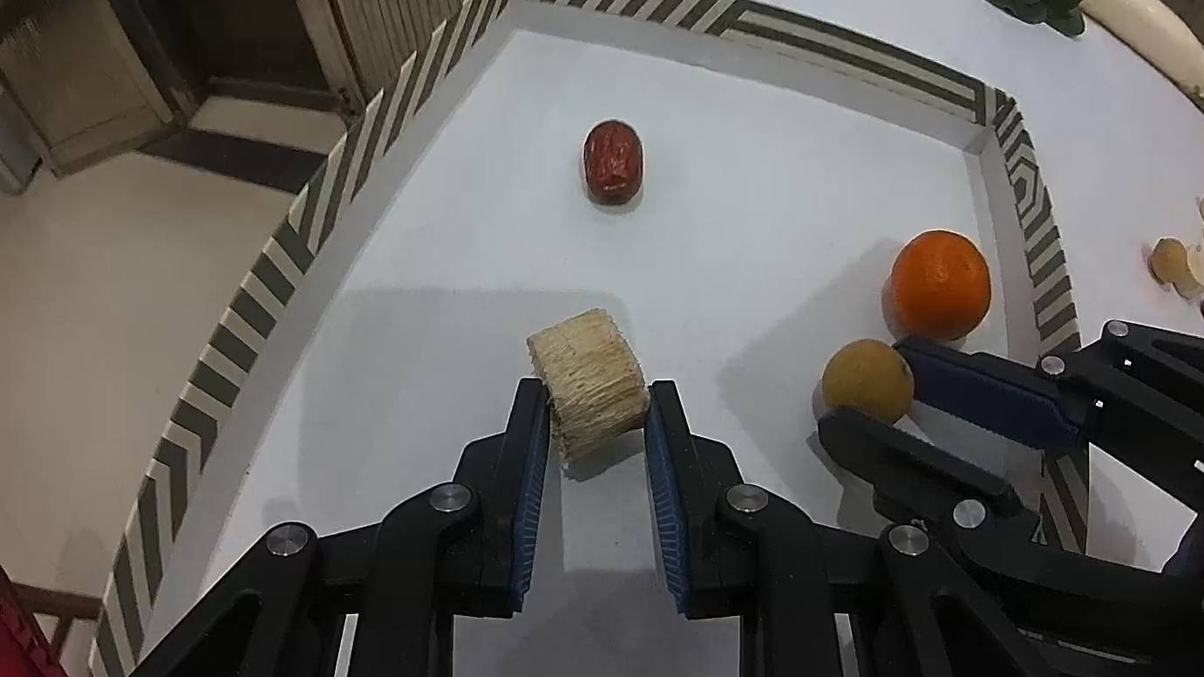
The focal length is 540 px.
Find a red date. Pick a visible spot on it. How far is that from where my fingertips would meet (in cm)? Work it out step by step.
Where the fingertips would meet: at (593, 412), depth ≈ 13.1 cm
Red date: at (612, 156), depth ≈ 16.6 cm
Forward = object depth − fingertip depth = 16.6 − 13.1 = 3.5 cm
Right of the fingertips ≈ 0.6 cm
Down from the fingertips ≈ -7.1 cm
Distance = √(forward² + right² + down²) = √(3.5² + 0.6² + (-7.1)²) = 7.9 cm
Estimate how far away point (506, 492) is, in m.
0.084
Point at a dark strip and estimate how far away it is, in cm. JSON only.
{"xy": [249, 160], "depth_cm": 126.0}
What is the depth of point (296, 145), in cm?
128.0
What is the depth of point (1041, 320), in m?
0.129
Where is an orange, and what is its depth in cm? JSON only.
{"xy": [942, 294], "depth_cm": 12.9}
